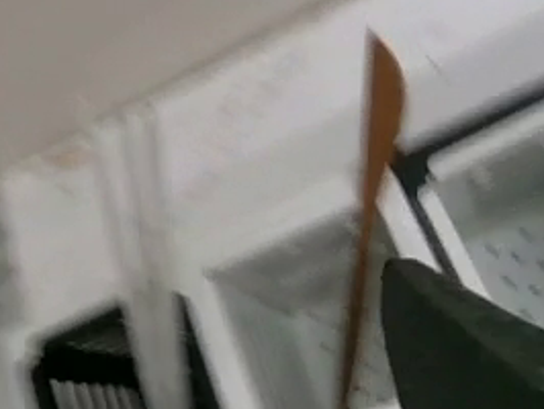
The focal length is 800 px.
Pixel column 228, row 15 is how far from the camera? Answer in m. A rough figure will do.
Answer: ~0.46 metres
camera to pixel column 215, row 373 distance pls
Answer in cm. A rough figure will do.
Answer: ~32 centimetres
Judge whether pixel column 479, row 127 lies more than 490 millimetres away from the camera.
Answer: no
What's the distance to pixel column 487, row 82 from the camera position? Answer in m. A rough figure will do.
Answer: ~0.45 metres
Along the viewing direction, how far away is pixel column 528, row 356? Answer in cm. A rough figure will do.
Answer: ~10 centimetres
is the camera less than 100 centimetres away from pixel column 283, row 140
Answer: yes
